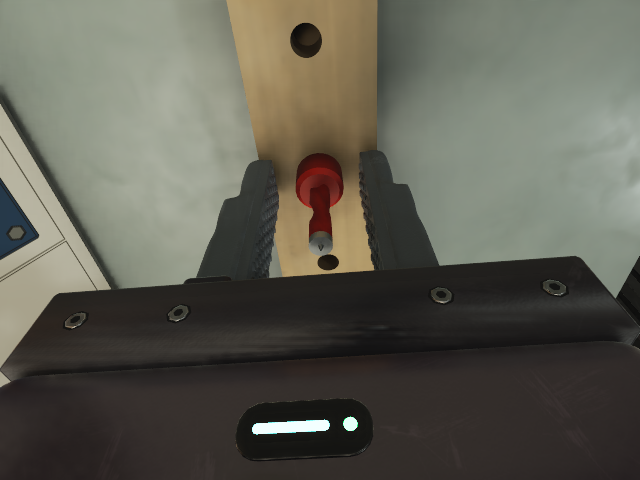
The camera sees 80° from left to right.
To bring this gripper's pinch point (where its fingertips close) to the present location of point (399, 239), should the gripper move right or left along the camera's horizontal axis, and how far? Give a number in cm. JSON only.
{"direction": "right", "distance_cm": 2.3}

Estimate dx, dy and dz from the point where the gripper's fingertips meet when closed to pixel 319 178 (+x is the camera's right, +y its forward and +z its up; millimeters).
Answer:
(1, -13, -3)

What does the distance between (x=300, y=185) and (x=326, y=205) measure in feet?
0.060

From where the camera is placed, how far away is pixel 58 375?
66 millimetres

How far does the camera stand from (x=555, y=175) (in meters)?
0.197

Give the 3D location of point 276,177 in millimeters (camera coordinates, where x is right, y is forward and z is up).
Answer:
(-19, 167, 27)

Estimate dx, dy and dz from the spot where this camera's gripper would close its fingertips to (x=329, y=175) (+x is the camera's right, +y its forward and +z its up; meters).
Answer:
(0.005, -0.013, -0.002)

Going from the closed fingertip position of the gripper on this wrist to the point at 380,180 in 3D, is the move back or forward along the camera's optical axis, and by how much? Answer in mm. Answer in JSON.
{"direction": "back", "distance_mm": 28}

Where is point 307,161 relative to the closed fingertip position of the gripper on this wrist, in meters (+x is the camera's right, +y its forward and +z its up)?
(-0.004, -0.006, 0.005)

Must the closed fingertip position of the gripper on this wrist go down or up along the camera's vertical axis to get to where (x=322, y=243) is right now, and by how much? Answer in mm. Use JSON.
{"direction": "down", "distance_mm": 28}

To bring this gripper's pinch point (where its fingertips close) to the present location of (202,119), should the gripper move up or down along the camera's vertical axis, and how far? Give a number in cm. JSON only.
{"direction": "up", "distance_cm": 2.9}

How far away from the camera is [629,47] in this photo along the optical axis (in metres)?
0.160

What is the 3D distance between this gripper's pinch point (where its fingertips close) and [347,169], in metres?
0.014

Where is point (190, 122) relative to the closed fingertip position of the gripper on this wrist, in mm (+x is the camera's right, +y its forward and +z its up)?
(-59, 16, 28)

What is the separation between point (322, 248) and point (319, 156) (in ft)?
0.161

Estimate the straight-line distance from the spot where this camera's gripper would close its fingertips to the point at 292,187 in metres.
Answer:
0.014

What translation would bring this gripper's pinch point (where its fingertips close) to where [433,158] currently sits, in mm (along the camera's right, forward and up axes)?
(58, 29, 14)

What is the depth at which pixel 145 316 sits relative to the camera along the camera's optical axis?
74mm

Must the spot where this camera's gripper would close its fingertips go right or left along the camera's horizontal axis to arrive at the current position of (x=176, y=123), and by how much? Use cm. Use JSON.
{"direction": "left", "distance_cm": 6.6}
